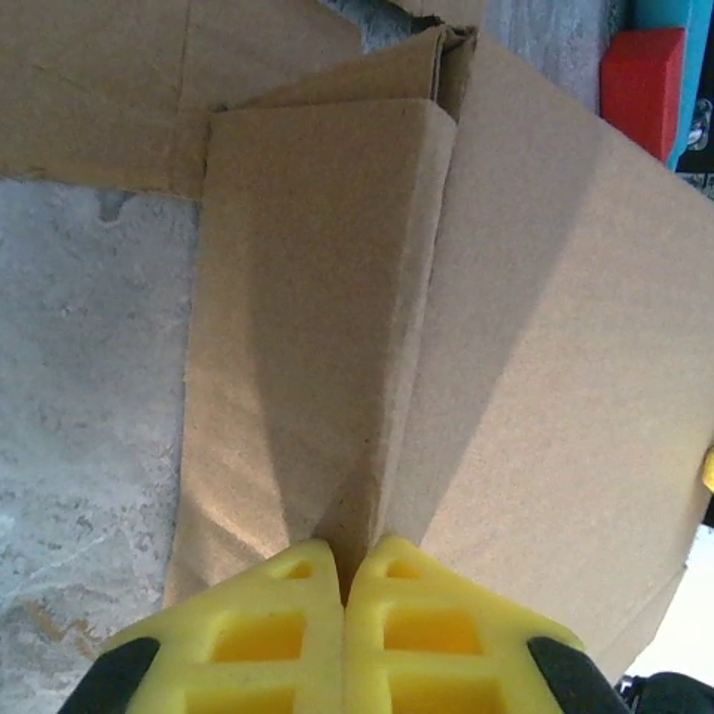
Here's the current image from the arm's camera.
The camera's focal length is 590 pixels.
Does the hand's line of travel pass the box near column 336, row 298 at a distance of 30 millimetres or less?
Nope.
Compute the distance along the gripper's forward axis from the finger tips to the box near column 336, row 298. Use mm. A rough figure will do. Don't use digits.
Twelve millimetres.
